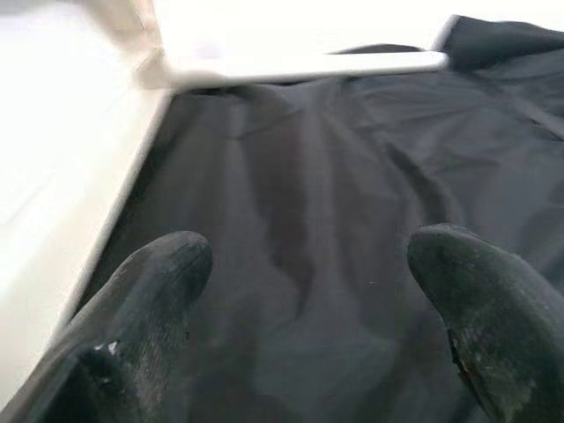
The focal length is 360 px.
Q1. What's the distance between point <364, 107> and point <91, 387>?
[A] 37.3 cm
[B] 72.2 cm
A1. A

Q2. What's the distance from my viewpoint to point <397, 135>?
[A] 15.7 cm
[B] 63.6 cm
[C] 31.6 cm
[D] 7.8 cm
A2. C

Q3. Distance of point <241, 222> from the lens?
[A] 31.1 cm
[B] 21.7 cm
[C] 44.5 cm
A3. B

Q4. Find the distance between point <393, 174> and the camera.
[A] 25.8 cm
[B] 54.9 cm
[C] 116.9 cm
A4. A

Q5. Work out how far point <364, 107> is from the camera's viewpoint.
[A] 38.2 cm
[B] 22.2 cm
A5. A

